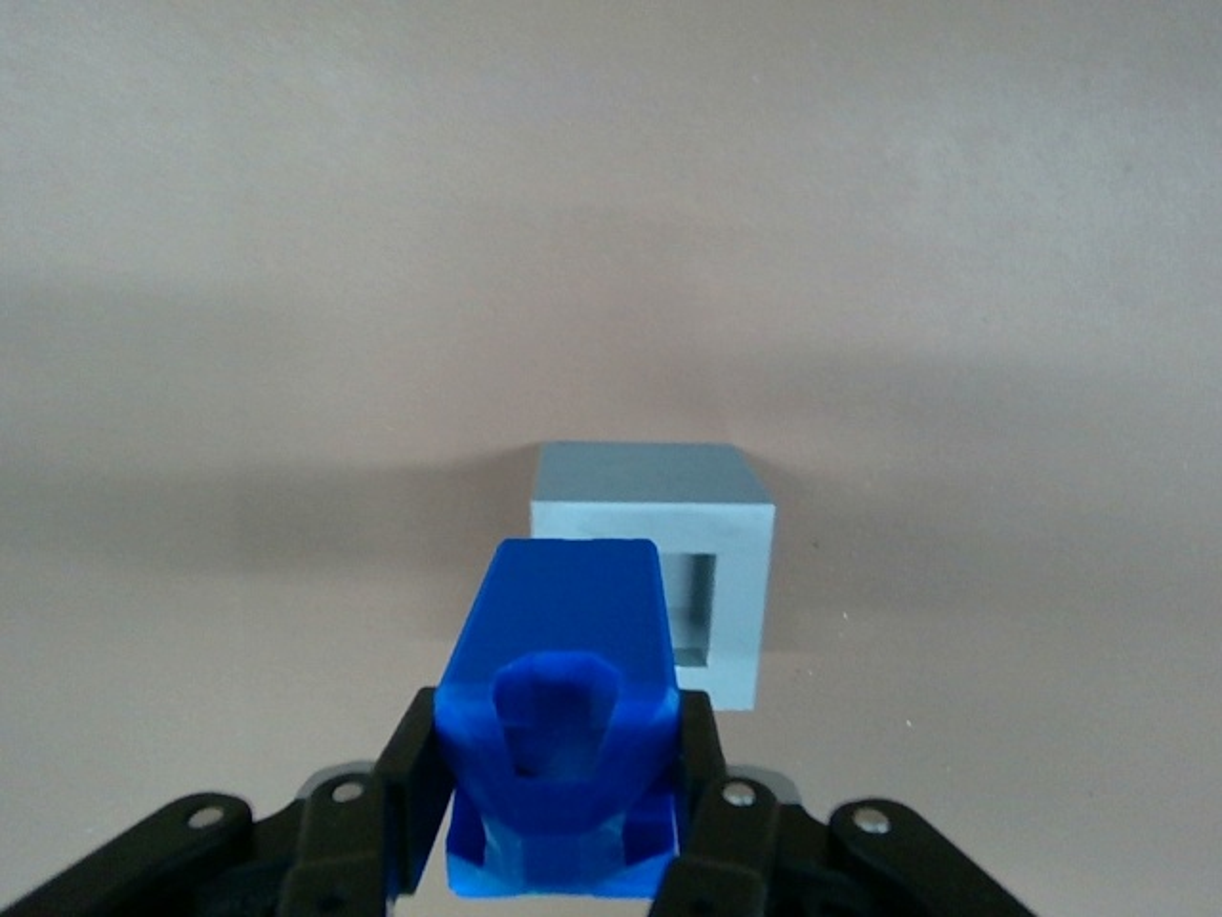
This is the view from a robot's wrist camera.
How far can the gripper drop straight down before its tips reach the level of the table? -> 197 mm
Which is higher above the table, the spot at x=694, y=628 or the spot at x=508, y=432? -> the spot at x=694, y=628
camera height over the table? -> 329 mm
